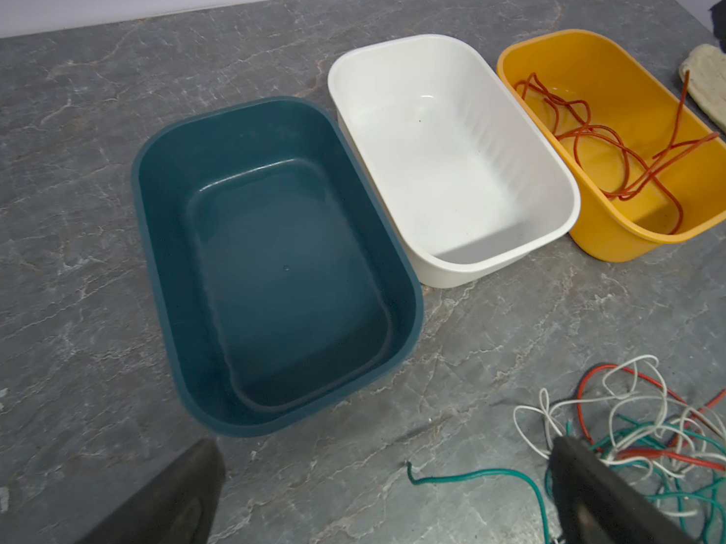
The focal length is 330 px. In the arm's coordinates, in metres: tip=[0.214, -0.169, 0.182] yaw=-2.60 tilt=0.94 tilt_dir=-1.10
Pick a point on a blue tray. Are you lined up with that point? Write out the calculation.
Blue tray: pixel (289, 293)
Going straight down, the gripper lands at: (354, 457)
Offset right in the picture ≈ -0.059 m
Offset up in the picture ≈ 0.119 m
Picture right, in the arm's axes = (cos(yaw), sin(yaw)) = (cos(-2.60), sin(-2.60)) = (-0.857, -0.516)
Picture up, in the arm's axes = (-sin(yaw), cos(yaw)) = (0.516, -0.857)
Move = offset right × picture right + offset up × picture up = -0.059 × (-0.857, -0.516) + 0.119 × (0.516, -0.857) = (0.112, -0.072) m
Goal = tip + move = (0.214, -0.169) + (0.112, -0.072) = (0.326, -0.241) m
Length of the move = √(0.112² + (-0.072)²) = 0.133 m
Lined up (within 0.02 m)? 0.133 ≥ 0.02, so no
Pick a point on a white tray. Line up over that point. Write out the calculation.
White tray: pixel (472, 181)
Going straight down, the gripper lands at: (354, 457)
Offset right in the picture ≈ 0.121 m
Offset up in the picture ≈ 0.244 m
Picture right, in the arm's axes = (cos(yaw), sin(yaw)) = (cos(-2.60), sin(-2.60)) = (-0.857, -0.516)
Picture up, in the arm's axes = (-sin(yaw), cos(yaw)) = (0.516, -0.857)
Move = offset right × picture right + offset up × picture up = 0.121 × (-0.857, -0.516) + 0.244 × (0.516, -0.857) = (0.022, -0.272) m
Goal = tip + move = (0.214, -0.169) + (0.022, -0.272) = (0.236, -0.441) m
Length of the move = √(0.022² + (-0.272)²) = 0.273 m
Lined up before the move (within 0.02 m)? 0.273 ≥ 0.02, so no
